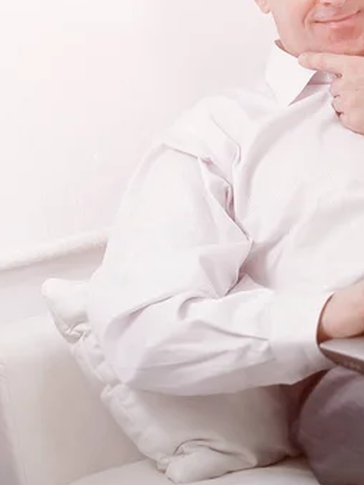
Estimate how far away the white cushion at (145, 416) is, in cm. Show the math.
Edges: (50, 314), (293, 448)
Actual span ≈ 34.2 cm
Span in pixels = √((293 - 50)² + (448 - 314)²) = 277 px
Focal length ≈ 2300 px
Depth = focal length × actual span / span in pixels = 2300 × 34.2 / 277 = 284.0 cm
